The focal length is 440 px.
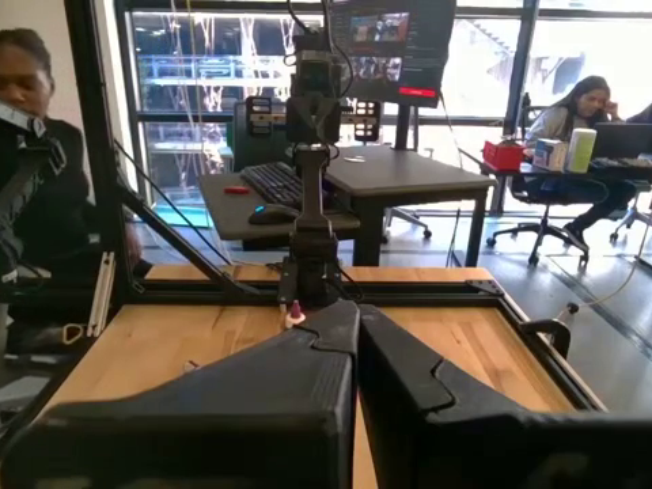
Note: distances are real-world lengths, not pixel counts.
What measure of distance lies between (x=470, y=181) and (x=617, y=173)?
5.002 ft

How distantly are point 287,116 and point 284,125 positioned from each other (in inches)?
1.09

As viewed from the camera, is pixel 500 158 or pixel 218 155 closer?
pixel 500 158

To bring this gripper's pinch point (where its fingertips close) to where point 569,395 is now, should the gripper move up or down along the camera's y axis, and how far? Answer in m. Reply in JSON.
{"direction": "down", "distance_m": 0.193}

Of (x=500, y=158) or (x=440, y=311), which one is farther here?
(x=500, y=158)

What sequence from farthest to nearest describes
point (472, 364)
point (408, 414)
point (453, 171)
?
point (453, 171)
point (472, 364)
point (408, 414)

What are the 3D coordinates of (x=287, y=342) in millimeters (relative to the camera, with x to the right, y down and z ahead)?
(-7, 18, 81)

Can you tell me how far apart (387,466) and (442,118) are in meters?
3.67

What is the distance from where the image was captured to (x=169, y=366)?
663mm

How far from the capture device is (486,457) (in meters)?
0.04

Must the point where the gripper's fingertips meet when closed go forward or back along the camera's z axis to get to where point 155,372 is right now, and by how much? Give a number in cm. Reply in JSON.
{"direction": "forward", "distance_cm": 53.6}

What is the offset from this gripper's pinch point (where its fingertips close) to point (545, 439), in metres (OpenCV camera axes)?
(0.009, -0.002, -0.073)

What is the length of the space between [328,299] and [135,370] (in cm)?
35.0

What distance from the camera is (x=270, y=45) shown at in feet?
11.01

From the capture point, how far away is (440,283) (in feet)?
3.00

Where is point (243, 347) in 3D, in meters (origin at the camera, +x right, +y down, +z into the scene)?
(-0.133, 0.166, 0.714)

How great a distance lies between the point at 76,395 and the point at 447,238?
9.956 ft

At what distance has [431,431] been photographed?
5.6 cm

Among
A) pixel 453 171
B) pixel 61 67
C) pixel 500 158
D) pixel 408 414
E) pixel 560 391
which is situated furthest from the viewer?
pixel 61 67

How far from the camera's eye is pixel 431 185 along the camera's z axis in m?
1.16

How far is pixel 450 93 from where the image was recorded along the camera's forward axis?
137.16 inches

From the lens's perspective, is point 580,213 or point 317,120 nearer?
point 317,120

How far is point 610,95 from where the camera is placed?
246.8 centimetres

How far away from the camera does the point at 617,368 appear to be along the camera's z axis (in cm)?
203.7

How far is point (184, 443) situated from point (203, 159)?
3718mm

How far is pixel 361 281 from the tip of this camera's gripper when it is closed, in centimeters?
81.8

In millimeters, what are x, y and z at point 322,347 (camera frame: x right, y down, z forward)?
(-1, 19, 80)
